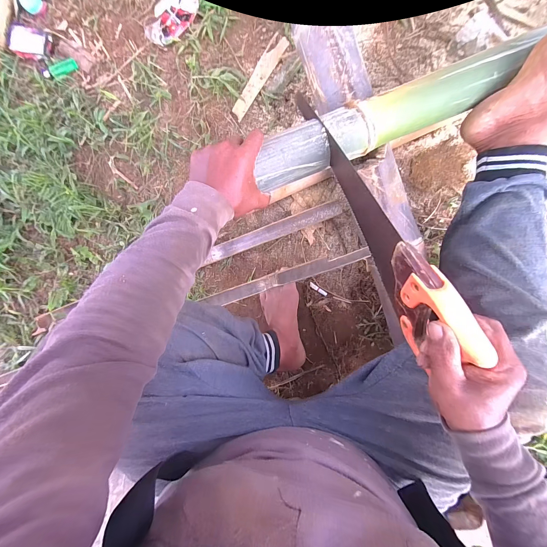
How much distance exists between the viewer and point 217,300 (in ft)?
1.725

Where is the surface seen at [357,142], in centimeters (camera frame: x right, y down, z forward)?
(12.6, -19.6, 38.6)

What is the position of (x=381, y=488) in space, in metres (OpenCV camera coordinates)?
(0.115, 0.230, 0.275)

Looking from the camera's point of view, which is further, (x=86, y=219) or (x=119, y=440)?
(x=86, y=219)

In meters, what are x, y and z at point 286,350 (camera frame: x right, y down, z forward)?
(0.026, 0.154, 0.517)

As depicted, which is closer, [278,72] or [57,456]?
[57,456]

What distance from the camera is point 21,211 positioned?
0.689 meters

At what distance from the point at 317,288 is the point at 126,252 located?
40.9 centimetres

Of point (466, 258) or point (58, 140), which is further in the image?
point (58, 140)

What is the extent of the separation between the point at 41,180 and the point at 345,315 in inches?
33.05

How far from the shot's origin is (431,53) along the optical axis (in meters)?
0.561

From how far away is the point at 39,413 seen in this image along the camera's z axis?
0.555ft

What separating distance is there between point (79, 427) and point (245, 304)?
0.452 metres

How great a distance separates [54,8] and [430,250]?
1137mm

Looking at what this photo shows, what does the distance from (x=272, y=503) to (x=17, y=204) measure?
91.7 centimetres

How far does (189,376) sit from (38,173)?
71.5 centimetres

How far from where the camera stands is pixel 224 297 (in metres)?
0.522

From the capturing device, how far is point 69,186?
0.653 metres

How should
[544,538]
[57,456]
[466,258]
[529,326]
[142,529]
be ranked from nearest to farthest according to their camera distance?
1. [57,456]
2. [142,529]
3. [544,538]
4. [529,326]
5. [466,258]

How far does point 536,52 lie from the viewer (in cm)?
35.9

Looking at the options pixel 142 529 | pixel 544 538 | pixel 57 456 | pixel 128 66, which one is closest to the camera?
pixel 57 456

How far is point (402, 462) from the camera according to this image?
342 mm

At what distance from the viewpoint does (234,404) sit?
13.93 inches
